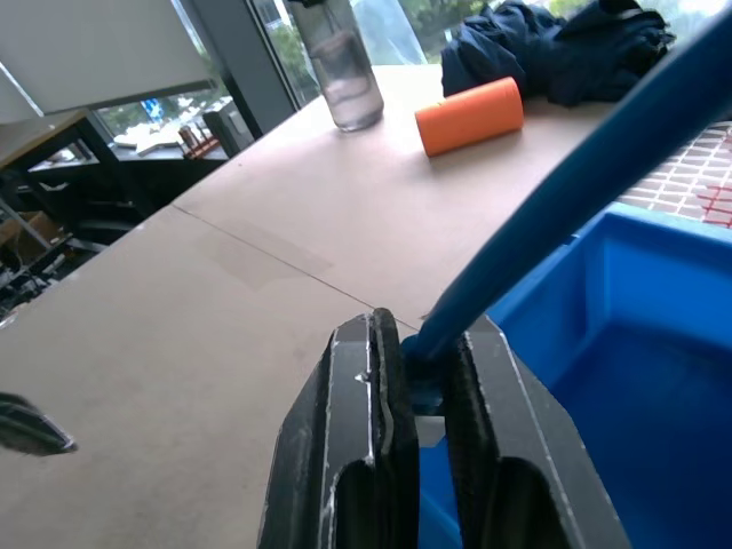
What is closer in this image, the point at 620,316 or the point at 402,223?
the point at 620,316

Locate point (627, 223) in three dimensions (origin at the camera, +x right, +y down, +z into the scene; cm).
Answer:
(14.0, -2.7, 23.4)

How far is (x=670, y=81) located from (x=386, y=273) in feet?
1.150

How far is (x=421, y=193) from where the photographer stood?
46.7cm

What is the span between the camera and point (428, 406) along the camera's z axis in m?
0.084

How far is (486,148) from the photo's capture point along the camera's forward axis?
0.480 meters

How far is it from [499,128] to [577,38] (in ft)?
0.450

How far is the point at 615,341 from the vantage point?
258 millimetres

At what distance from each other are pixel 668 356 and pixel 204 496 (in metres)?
0.284

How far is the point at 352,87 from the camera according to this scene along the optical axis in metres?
0.632

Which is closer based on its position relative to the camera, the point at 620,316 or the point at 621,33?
the point at 620,316

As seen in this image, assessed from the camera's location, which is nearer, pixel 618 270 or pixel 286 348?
pixel 618 270

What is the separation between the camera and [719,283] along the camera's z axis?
21.6cm

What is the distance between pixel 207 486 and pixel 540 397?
0.276m

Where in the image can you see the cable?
(573, 182)

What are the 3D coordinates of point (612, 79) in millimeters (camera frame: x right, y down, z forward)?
(265, -205, 467)

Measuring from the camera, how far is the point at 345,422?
0.206 ft

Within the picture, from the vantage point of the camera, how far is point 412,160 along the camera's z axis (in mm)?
524
